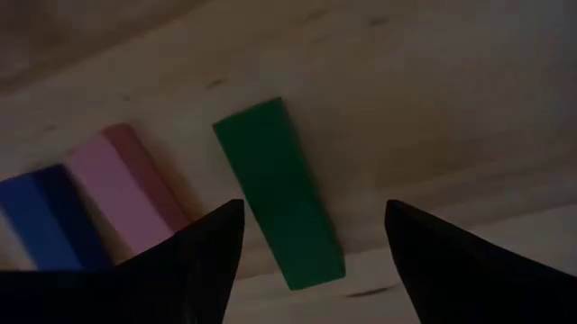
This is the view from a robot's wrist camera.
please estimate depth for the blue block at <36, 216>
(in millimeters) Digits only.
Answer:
128
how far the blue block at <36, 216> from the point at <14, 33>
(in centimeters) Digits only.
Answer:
8
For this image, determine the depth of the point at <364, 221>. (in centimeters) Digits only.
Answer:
12
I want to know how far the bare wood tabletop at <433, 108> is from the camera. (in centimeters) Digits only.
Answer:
11
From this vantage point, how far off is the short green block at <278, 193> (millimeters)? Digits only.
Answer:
112
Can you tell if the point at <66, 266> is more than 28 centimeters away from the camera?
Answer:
No.
